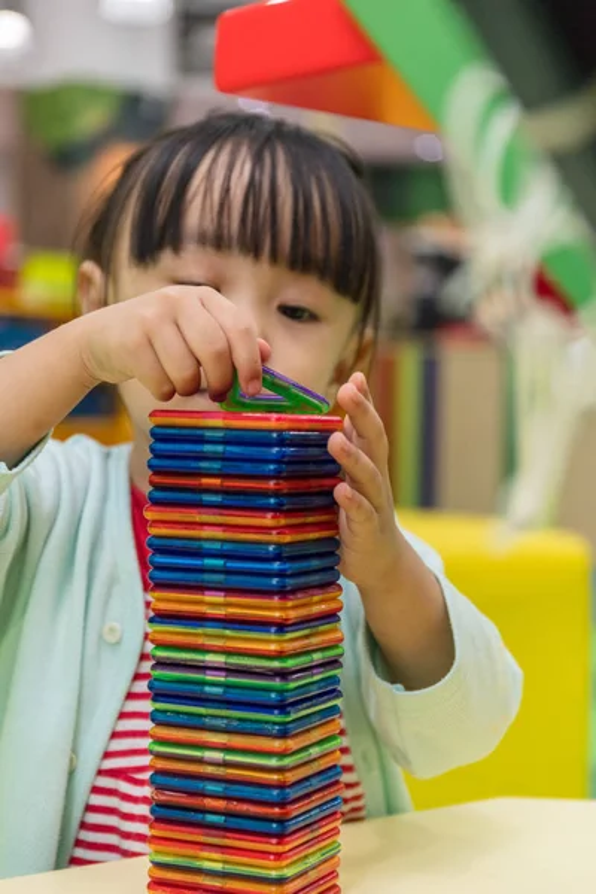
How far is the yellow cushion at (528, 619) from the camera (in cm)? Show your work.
Endpoints: (493, 518), (500, 797)
Actual span ≈ 20.6 cm
Apparent span = √((500 - 493)² + (797 - 518)²) = 279 px
Focal length ≈ 2490 px
Depth = focal length · actual span / apparent span = 2490 · 20.6 / 279 = 183.8 cm
